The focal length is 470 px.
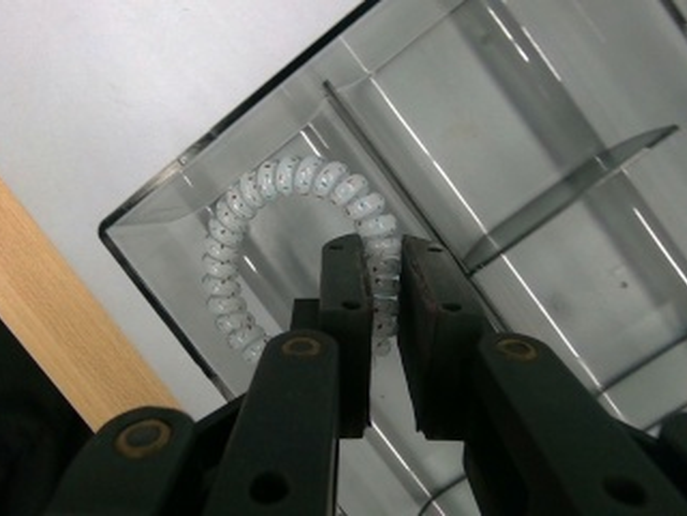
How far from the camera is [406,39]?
0.133 meters

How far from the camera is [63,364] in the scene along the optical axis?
177mm

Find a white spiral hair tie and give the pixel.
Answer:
[256,205]

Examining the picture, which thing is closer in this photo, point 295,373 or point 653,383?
point 295,373

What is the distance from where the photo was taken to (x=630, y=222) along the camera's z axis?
0.442ft

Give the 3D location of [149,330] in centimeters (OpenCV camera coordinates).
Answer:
(-6.4, 2.4, 15.2)

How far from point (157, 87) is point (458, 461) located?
14.9 centimetres

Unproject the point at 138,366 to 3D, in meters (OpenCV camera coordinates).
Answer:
(-0.077, 0.041, 0.173)

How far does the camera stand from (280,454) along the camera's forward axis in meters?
0.051

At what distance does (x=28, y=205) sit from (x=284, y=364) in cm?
12.9

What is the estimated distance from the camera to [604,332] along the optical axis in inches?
5.48

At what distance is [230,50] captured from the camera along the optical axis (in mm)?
137

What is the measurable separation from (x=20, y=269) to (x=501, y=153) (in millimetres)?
173

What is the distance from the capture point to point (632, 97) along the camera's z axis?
0.130 meters

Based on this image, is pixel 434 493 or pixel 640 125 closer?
pixel 640 125

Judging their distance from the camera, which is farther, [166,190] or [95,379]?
[95,379]

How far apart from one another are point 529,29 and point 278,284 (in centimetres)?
10.3

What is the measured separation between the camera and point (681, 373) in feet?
0.456
